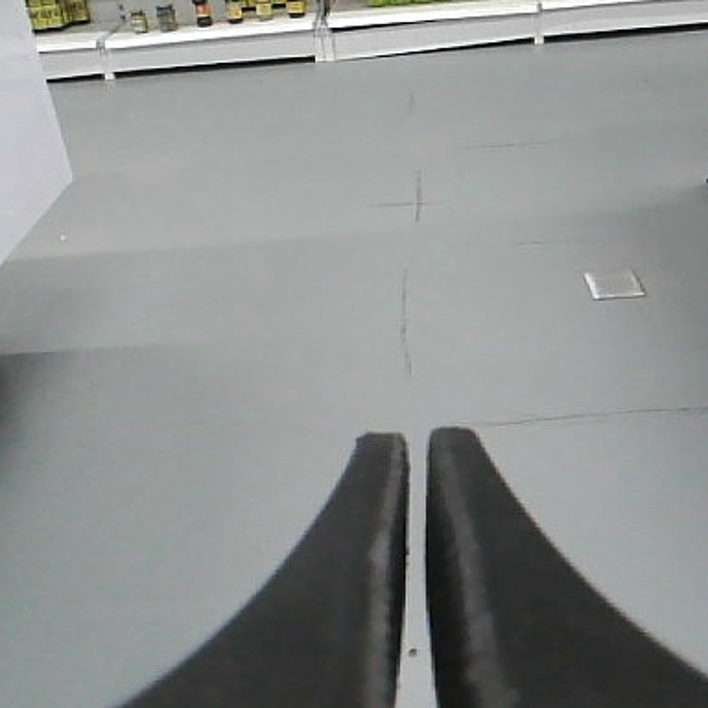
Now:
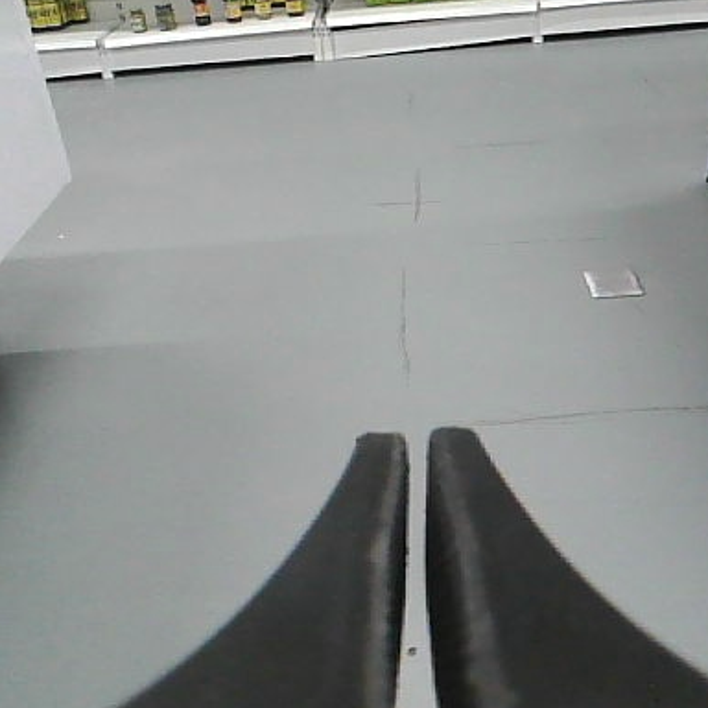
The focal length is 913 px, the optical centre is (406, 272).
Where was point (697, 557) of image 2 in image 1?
[699, 559]
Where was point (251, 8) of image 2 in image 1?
[252, 9]
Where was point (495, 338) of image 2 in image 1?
[496, 339]
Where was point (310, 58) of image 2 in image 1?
[311, 58]
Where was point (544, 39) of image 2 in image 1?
[545, 40]
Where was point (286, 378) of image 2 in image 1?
[287, 380]
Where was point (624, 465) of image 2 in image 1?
[625, 466]
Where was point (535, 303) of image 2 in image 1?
[536, 304]
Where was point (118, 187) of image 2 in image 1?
[120, 188]
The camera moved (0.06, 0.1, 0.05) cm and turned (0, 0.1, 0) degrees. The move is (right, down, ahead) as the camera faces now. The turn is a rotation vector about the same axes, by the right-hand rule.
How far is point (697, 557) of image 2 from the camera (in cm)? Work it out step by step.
In image 1: (699, 559)
Lens distortion: small
Without the rotation = (699, 559) rotated by (0, -0.1, 0) degrees = (697, 559)
Disparity in y = 559 - 557 = 2 px, too small to triangulate
Depth by eye: about 133.2 cm
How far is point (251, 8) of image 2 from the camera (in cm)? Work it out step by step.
In image 1: (252, 9)
Lens distortion: small
Without the rotation = (252, 9) rotated by (0, -0.1, 0) degrees = (250, 9)
Disparity in x = 250 - 251 = -1 px, too small to triangulate
Depth by eye: about 402.1 cm
